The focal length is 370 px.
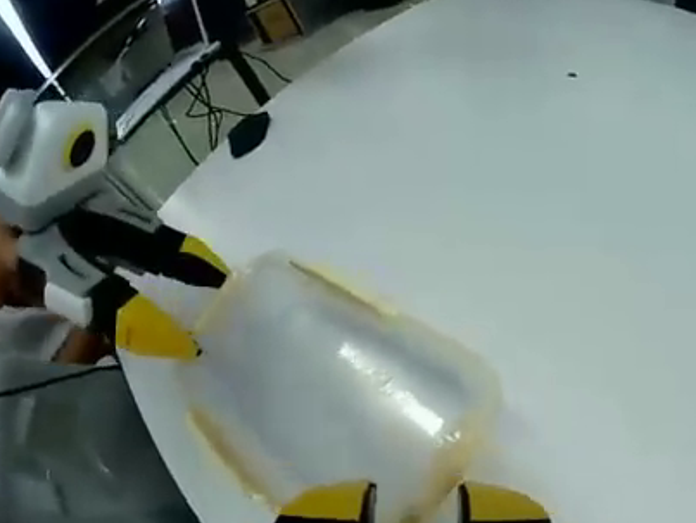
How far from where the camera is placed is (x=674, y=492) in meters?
0.102

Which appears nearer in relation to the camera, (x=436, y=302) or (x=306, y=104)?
(x=436, y=302)

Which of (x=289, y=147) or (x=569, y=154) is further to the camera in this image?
(x=289, y=147)

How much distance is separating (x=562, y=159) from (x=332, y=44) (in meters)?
3.455

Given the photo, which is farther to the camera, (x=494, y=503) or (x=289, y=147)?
(x=289, y=147)

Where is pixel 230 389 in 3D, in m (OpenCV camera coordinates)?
(-0.095, 0.096, 0.262)

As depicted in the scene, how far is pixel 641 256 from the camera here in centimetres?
19.0

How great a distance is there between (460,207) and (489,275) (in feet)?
0.235

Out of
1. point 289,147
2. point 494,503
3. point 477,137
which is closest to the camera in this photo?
point 494,503

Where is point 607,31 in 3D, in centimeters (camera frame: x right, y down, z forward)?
(39.5, -40.3, 39.7)

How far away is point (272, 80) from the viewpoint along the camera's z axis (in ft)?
9.745

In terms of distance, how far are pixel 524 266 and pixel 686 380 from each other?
0.135 m

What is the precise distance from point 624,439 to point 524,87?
38.2 cm

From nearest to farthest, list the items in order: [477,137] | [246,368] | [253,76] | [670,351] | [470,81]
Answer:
1. [670,351]
2. [246,368]
3. [477,137]
4. [470,81]
5. [253,76]

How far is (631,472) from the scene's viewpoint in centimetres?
12.4

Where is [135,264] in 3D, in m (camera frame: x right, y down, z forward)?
(-0.150, -0.002, 0.225)

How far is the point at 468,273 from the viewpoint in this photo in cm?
24.3

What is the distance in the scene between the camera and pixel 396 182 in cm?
33.4

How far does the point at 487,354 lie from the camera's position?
203 mm

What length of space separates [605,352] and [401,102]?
1.230 ft

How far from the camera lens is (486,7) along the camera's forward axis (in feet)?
1.974

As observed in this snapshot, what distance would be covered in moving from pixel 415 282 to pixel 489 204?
0.293 feet

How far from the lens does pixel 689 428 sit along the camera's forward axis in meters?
0.117
